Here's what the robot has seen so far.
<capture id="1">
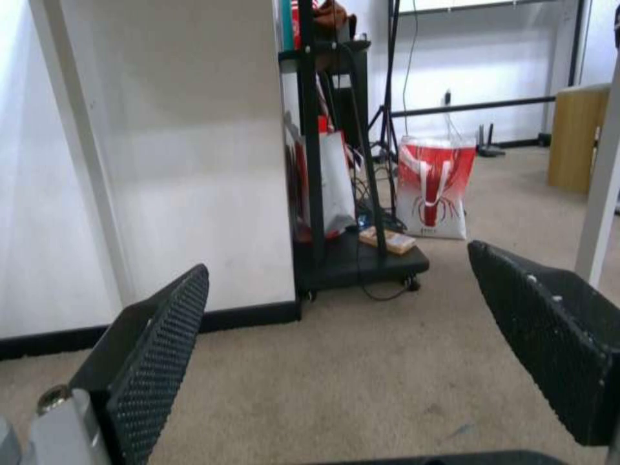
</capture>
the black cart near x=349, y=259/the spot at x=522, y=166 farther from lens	the spot at x=522, y=166
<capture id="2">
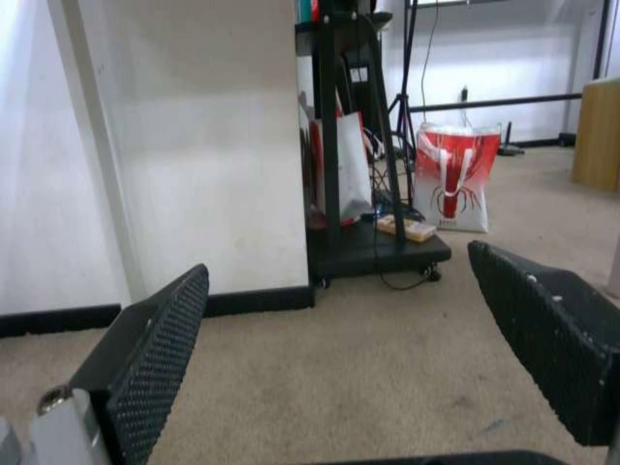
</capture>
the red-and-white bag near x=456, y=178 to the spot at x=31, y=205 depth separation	43.3 centimeters
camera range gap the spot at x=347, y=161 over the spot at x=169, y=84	28.5 centimeters
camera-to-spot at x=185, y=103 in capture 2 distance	73.1 centimeters
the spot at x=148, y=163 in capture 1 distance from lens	78.4 centimeters
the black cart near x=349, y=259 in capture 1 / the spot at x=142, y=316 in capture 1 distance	96.6 centimeters
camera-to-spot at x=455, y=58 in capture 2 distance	268.8 centimeters
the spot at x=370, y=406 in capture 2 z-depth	57.6 centimeters
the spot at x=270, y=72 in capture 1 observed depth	75.7 centimeters
